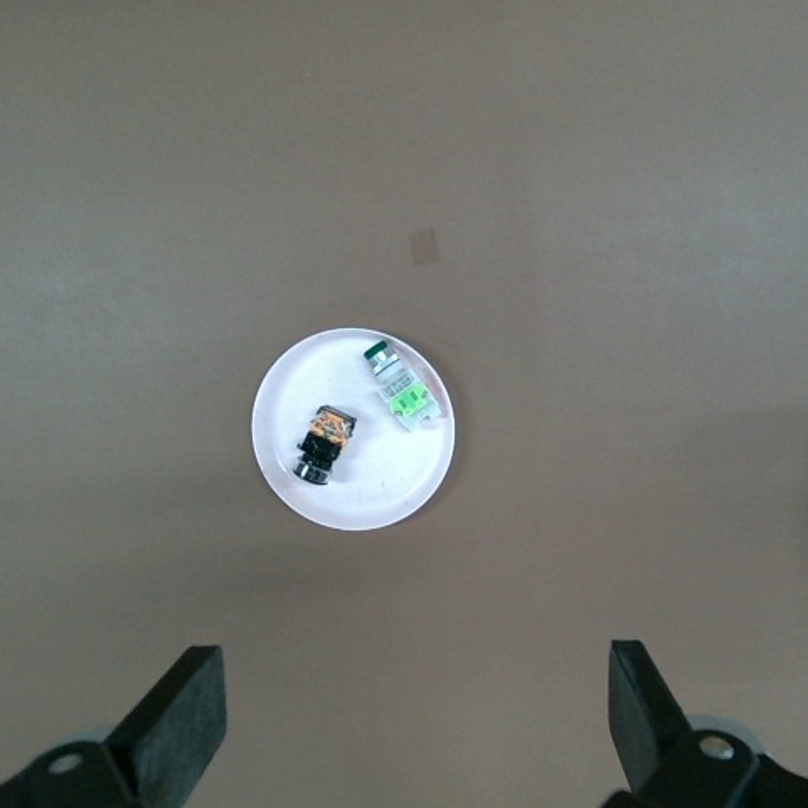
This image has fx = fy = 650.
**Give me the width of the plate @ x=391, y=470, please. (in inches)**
My estimate is 7.3 inches.

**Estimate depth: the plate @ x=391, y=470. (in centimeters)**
Its depth is about 60.7 centimeters.

